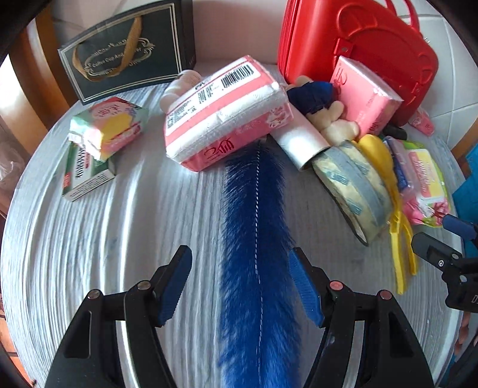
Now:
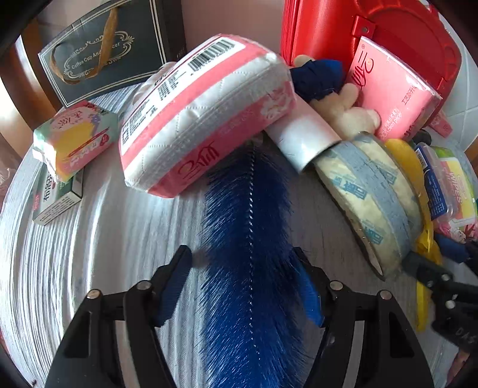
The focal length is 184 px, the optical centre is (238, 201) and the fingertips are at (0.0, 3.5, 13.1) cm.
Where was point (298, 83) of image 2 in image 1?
[298, 100]
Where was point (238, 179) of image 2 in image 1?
[248, 165]
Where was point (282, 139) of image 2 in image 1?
[282, 140]
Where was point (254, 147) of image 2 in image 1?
[259, 143]
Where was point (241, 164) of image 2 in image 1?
[250, 155]
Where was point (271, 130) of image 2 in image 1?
[273, 132]
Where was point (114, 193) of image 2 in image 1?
[148, 170]
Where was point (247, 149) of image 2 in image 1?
[254, 145]
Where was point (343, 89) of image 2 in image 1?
[331, 105]
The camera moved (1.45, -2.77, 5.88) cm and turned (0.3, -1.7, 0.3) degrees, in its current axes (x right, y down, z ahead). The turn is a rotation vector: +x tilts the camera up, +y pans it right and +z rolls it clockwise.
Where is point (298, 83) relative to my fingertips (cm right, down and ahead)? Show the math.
Same point in image 1: (298, 100)
Lens distortion: too large to triangulate
Estimated depth ≈ 14.3 cm
Right of the camera ≈ 5.8 cm
Down from the camera ≈ -11.3 cm
Offset = (right, down, depth) − fingertips = (5.8, -11.3, 14.3) − (0.0, 3.5, 13.1) = (5.8, -14.8, 1.2) cm
Between the fingers? no
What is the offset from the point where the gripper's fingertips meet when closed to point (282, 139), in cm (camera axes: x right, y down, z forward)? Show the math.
Same point in image 1: (282, 140)
Lens distortion: small
Without the rotation = (282, 140) rotated by (-0.3, 1.7, -0.3) degrees = (287, 140)
Shift in x = 287 − 282 = 5 px, too small to triangulate
Estimated depth ≈ 13.6 cm
Right of the camera ≈ 3.5 cm
Down from the camera ≈ -4.9 cm
Offset = (right, down, depth) − fingertips = (3.5, -4.9, 13.6) − (0.0, 3.5, 13.1) = (3.5, -8.4, 0.5) cm
Between the fingers? no
